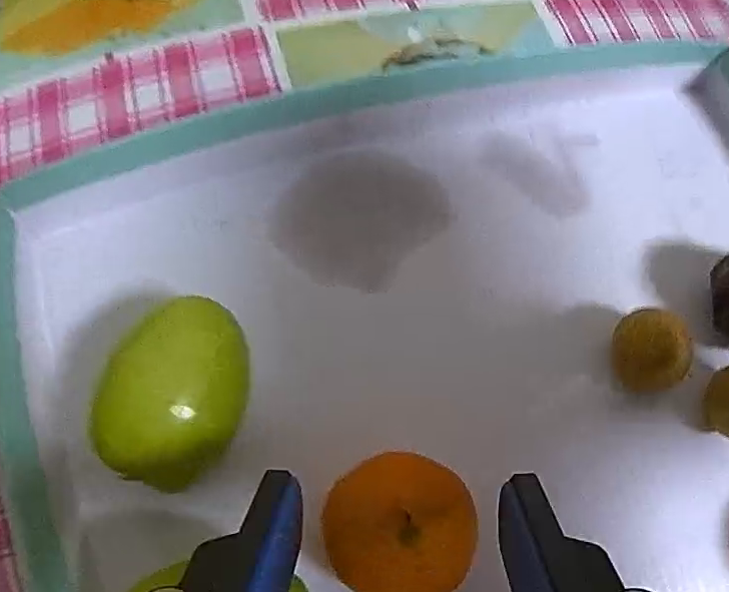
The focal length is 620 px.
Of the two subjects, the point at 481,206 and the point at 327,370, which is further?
the point at 481,206

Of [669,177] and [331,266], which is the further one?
[669,177]

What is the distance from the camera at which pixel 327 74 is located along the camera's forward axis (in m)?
0.219

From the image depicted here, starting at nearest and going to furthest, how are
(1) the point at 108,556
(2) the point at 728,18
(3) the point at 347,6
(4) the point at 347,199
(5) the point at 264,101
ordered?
(1) the point at 108,556 → (5) the point at 264,101 → (4) the point at 347,199 → (3) the point at 347,6 → (2) the point at 728,18

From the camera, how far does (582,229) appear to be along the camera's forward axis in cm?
20.5

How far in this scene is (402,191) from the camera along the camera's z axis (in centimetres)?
20.4

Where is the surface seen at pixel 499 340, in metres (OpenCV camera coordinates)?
(0.042, 0.014, 0.187)

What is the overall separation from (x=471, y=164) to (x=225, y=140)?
0.085 metres

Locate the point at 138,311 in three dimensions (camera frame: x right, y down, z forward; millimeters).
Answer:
(-69, 4, 181)

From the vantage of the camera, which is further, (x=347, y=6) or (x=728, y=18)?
(x=728, y=18)

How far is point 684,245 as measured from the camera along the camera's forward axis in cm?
20.8

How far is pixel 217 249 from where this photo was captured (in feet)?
0.625

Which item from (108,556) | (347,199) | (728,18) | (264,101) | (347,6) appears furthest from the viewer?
(728,18)

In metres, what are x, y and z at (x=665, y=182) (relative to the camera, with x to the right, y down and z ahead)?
(0.117, -0.046, 0.218)

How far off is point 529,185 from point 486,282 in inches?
1.70

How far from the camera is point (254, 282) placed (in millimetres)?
188

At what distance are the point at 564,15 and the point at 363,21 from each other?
9.1 centimetres

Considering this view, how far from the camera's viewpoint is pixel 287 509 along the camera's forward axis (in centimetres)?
10.2

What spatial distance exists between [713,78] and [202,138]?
0.708 ft

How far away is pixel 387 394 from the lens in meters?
0.178

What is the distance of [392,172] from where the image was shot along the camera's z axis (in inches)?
8.15

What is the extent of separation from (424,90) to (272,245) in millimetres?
73

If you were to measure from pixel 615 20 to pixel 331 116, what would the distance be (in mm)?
153
